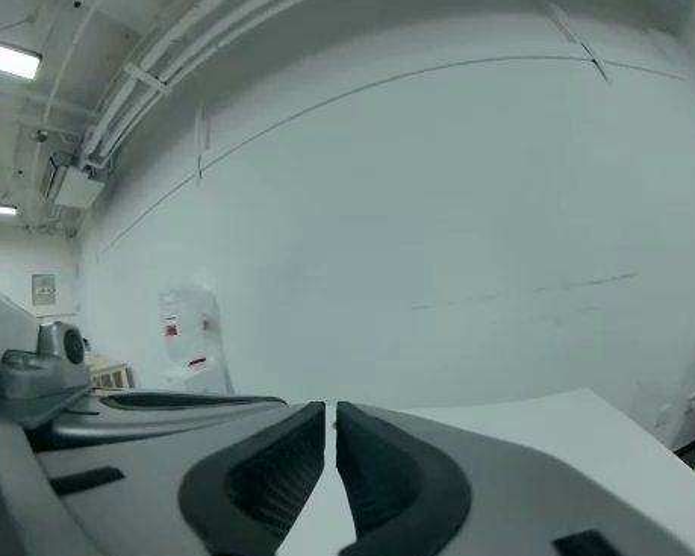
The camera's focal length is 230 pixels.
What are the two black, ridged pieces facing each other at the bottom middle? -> They are the fingertips of a gripper.
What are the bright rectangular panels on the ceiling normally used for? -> Lighting the room
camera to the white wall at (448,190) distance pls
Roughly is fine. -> About 3 ft.
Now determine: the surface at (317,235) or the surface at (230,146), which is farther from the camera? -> The surface at (230,146).
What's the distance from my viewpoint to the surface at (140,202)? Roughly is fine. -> About 6 ft.
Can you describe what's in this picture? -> A wide-angle view past the two dark-tipped jaws of a grey gripper shows a white tabletop, a large bare pale wall, and a ceiling with pipes and lights at the left.
